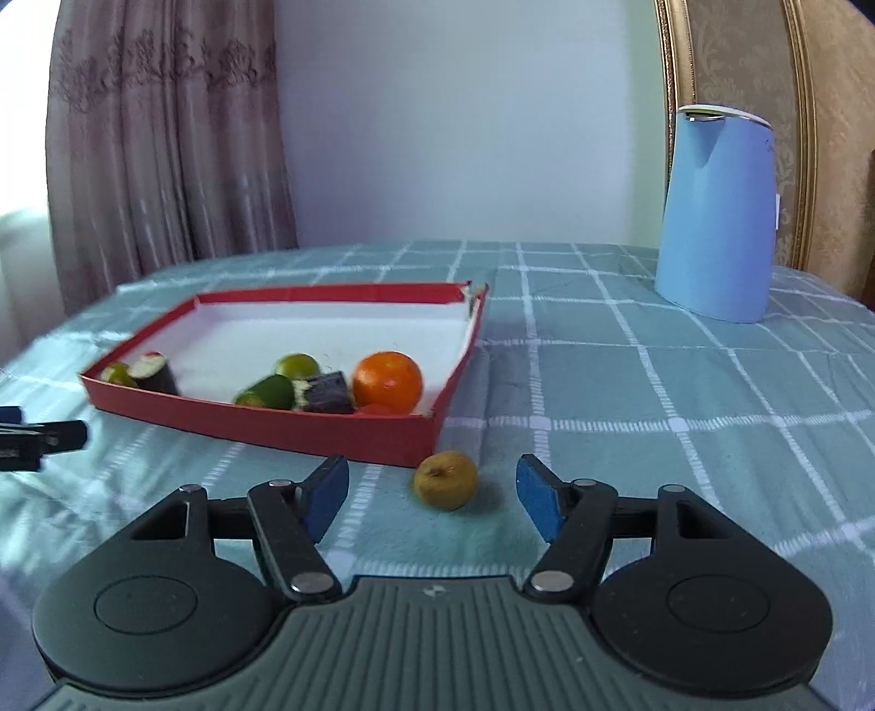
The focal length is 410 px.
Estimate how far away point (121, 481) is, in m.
0.20
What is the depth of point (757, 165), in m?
0.28
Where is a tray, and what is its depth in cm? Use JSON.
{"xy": [274, 424], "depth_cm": 21.1}
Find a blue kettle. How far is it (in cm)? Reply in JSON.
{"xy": [717, 214], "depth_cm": 32.5}
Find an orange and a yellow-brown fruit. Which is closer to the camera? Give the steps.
Orange: at (387, 380), depth ~ 23.3 cm
Yellow-brown fruit: at (446, 479), depth ~ 17.2 cm
Depths: 17.2 < 23.3
Closer to the camera: yellow-brown fruit
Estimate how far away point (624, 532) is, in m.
0.08
